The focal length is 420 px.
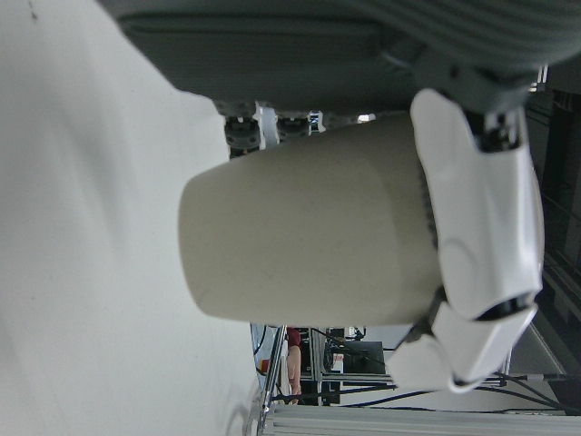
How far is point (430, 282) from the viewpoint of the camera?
10.2cm

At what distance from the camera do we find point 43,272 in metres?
0.221

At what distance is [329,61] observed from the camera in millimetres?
78

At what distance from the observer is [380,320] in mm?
112

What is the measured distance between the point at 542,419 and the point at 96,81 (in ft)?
2.348

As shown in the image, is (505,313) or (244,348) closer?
(505,313)

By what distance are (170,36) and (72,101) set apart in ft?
0.664

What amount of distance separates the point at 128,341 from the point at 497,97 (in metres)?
0.299

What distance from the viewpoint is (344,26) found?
7.1 centimetres

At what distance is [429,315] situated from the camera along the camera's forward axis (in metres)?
0.102

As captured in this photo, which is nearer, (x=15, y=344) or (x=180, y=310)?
(x=15, y=344)

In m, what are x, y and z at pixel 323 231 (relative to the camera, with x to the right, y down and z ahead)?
(0.008, 0.004, 0.108)

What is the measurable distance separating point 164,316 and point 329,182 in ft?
0.956

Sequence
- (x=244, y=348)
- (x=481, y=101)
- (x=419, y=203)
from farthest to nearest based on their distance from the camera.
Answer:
1. (x=244, y=348)
2. (x=419, y=203)
3. (x=481, y=101)

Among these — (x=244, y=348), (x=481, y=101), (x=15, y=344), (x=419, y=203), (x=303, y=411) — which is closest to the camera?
(x=481, y=101)

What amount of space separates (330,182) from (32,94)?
0.186 m

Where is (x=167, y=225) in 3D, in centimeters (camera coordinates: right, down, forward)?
(-10.8, 0.8, 36.6)

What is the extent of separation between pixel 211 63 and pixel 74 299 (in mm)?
212

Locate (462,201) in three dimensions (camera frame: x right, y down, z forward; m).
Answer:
(0.032, -0.003, 0.079)

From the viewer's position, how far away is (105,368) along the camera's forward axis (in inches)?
10.77

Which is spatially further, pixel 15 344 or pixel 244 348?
pixel 244 348

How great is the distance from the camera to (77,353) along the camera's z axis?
9.70 inches

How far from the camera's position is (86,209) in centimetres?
25.7
